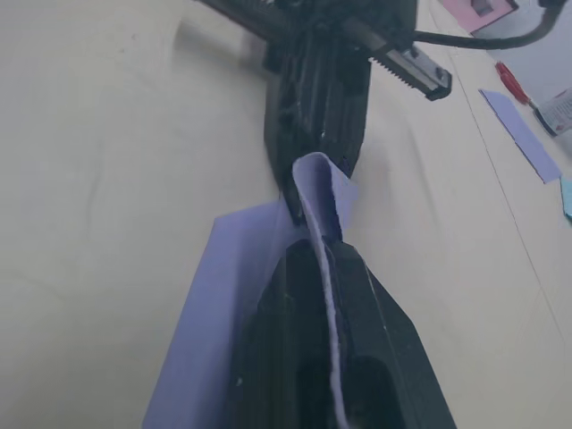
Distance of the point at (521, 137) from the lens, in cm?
41.2 centimetres
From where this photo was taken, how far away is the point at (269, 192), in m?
0.130 metres
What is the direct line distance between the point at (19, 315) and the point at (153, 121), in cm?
6.7 centimetres
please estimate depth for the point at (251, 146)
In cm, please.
13.5 centimetres
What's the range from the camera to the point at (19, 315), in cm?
7.2 centimetres
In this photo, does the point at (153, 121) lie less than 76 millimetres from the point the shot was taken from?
No
